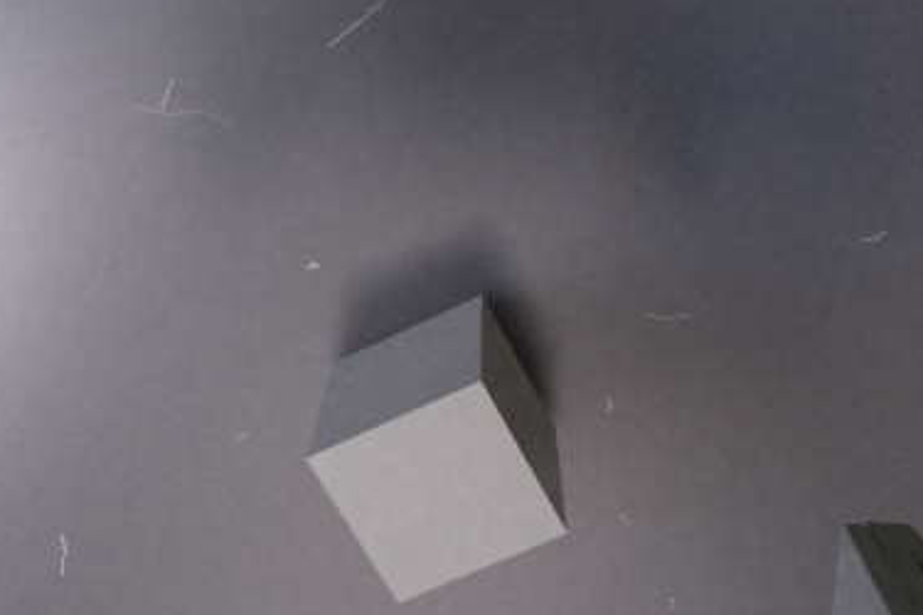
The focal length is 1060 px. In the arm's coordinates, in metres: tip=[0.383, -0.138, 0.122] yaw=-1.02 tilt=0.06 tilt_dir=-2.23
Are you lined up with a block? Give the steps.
Block: pixel (439, 451)
Where the gripper would land: (422, 297)
Error right in the picture ≈ 0.004 m
Error up in the picture ≈ -0.009 m
Picture right, in the arm's axes = (cos(yaw), sin(yaw)) = (cos(-1.02), sin(-1.02)) = (0.523, -0.852)
Picture up, in the arm's axes = (-sin(yaw), cos(yaw)) = (0.852, 0.523)
Move = error right × picture right + error up × picture up = 0.004 × (0.523, -0.852) + (-0.009) × (0.852, 0.523) = (-0.006, -0.008) m
Target = tip + move = (0.383, -0.138) + (-0.006, -0.008) = (0.377, -0.146) m
Distance to move = √((-0.006)² + (-0.008)²) = 0.010 m
Lined up (within 0.02 m)? 0.010 < 0.02, so yes
